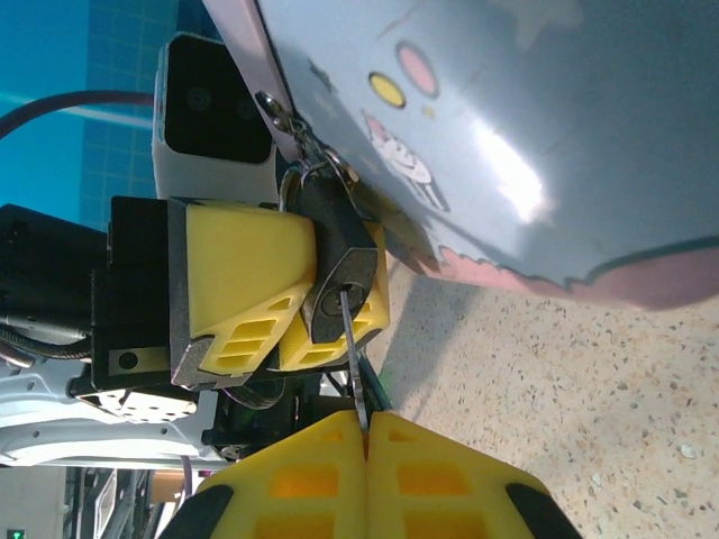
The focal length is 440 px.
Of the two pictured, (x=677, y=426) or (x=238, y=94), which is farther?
(x=238, y=94)

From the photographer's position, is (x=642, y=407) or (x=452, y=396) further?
(x=452, y=396)

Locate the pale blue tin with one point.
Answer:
(528, 124)

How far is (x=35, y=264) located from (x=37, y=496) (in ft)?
13.244

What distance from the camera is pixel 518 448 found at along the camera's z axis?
8.53 inches

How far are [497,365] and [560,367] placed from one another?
52mm

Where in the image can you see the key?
(352, 366)

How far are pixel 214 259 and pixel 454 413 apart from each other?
22.6cm

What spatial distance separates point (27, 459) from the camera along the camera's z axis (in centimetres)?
37.4

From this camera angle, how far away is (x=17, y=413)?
29.9 cm

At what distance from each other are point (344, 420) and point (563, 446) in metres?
0.143

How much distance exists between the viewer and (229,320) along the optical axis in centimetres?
10.4

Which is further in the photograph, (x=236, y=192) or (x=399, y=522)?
(x=236, y=192)

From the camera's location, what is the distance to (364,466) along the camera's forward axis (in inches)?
2.70

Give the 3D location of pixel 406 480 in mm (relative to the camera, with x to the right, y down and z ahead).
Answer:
(7, 33, 69)

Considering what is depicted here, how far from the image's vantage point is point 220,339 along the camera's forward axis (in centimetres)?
11.1

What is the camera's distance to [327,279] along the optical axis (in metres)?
0.107

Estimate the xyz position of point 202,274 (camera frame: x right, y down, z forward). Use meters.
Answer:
(-0.038, 0.000, 0.105)

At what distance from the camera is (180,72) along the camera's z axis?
0.163 m
